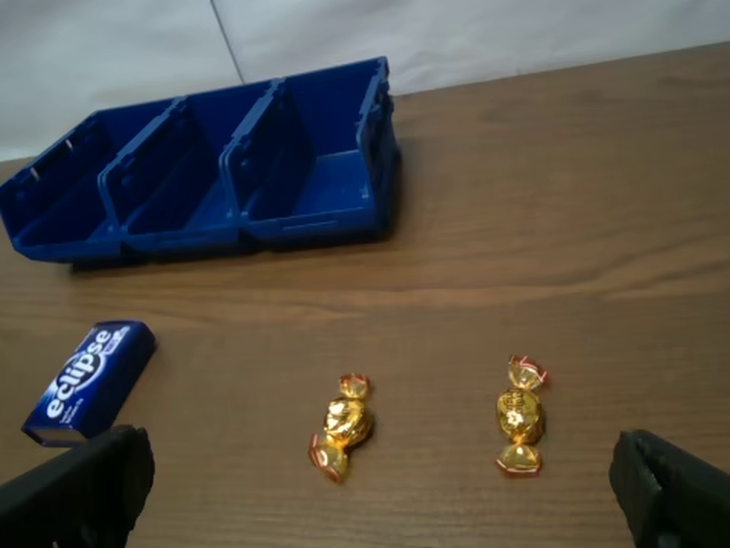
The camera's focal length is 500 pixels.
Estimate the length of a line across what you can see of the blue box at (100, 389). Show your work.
Real span ≈ 4.2 cm
Opposite edges: (64, 365), (122, 404)
Span in pixels = √((122 - 64)² + (404 - 365)²) = 70 px
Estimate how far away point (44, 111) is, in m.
0.639
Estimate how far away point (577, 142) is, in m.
0.412
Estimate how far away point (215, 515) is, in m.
0.233
